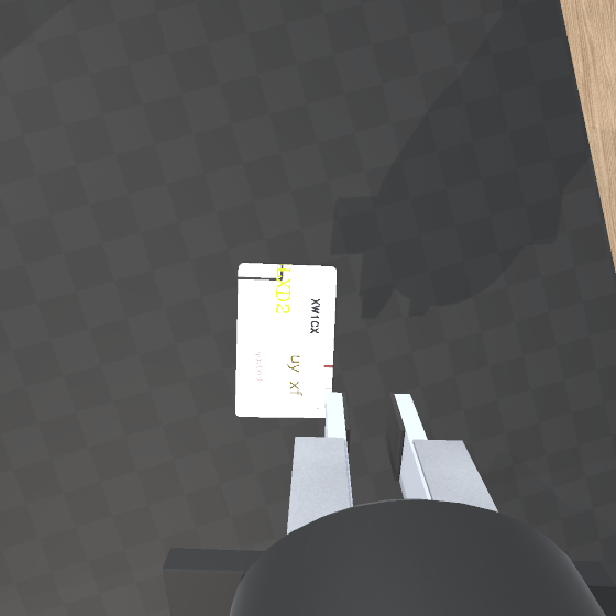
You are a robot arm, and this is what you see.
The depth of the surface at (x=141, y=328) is 0.22 m.
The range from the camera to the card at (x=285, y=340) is 0.22 m.
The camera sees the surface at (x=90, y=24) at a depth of 0.20 m.
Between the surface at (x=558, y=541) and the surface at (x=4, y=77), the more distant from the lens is the surface at (x=558, y=541).
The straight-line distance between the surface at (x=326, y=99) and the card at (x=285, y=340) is 0.13 m.
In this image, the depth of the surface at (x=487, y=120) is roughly 0.22 m.
